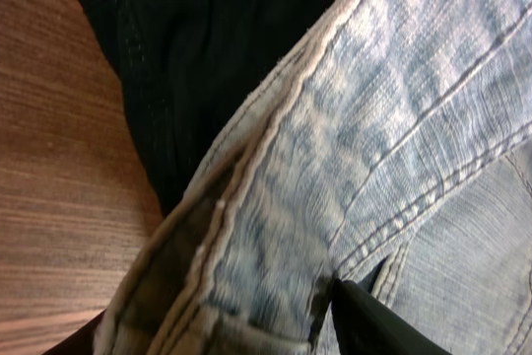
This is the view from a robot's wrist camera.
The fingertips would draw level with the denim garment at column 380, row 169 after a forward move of 5.7 cm.
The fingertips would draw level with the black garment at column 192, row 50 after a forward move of 6.7 cm.
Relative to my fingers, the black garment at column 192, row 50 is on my left.
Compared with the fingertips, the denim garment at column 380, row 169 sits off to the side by 5.5 cm to the right.
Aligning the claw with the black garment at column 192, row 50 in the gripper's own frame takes 2.5 cm to the left and 6.4 cm up.
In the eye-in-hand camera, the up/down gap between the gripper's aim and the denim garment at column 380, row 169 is 1.6 cm up.
